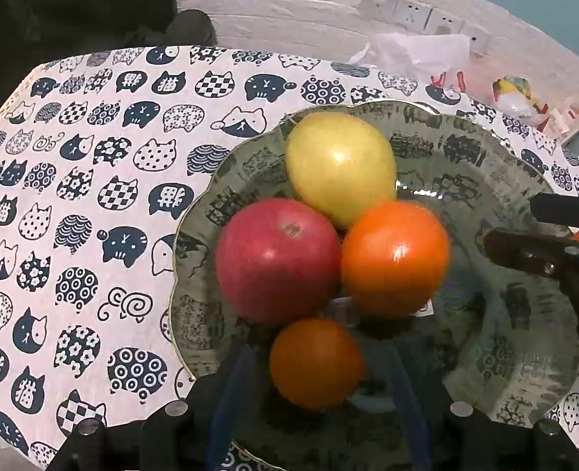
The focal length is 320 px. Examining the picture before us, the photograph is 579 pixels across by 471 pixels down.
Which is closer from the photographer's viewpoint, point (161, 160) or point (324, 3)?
point (161, 160)

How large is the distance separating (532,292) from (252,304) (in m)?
0.20

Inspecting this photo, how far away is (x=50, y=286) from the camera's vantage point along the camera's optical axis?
0.629 ft

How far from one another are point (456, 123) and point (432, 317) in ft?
0.45

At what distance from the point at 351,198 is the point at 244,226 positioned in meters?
0.07

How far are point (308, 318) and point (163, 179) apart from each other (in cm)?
17.1

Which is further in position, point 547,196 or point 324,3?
point 324,3

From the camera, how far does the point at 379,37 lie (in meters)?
0.57

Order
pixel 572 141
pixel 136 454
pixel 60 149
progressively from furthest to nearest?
pixel 572 141
pixel 60 149
pixel 136 454

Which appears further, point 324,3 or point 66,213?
point 324,3

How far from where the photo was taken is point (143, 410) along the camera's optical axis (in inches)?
5.99

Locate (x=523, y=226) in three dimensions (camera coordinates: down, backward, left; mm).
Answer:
(-11, -174, -160)

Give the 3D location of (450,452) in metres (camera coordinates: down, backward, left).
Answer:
(0.053, -0.056, -0.039)

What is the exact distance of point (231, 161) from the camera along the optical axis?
226 mm

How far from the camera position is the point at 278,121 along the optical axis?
0.888 feet

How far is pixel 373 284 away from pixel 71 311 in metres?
0.21

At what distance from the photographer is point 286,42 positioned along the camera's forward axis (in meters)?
0.76

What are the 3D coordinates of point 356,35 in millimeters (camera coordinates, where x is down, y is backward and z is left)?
(-528, -691, -160)

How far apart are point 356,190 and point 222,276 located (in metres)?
0.09

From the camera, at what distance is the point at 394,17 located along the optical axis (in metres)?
0.62

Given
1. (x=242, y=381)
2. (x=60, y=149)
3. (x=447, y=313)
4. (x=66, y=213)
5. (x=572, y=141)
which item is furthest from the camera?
(x=572, y=141)

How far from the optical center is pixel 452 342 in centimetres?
17.0

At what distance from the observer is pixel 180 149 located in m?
0.26
